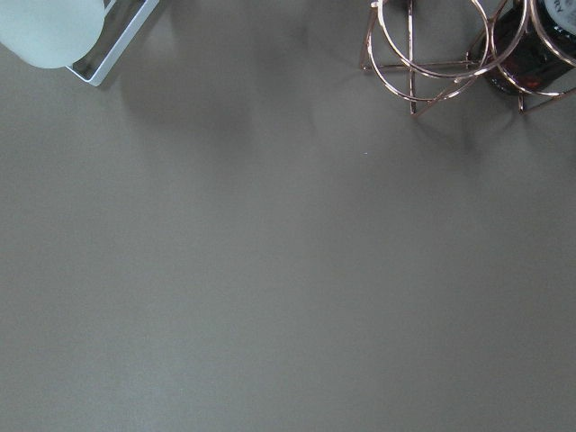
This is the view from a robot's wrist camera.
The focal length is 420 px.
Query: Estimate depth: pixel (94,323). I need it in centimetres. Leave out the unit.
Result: 38.8
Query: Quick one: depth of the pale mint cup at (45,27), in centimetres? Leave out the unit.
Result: 25.4
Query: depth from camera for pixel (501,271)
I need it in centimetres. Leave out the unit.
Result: 36.1
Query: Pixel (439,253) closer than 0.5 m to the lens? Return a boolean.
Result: true
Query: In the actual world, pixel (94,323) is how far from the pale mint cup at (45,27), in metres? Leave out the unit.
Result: 0.254
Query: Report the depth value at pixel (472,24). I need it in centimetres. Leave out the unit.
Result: 35.0
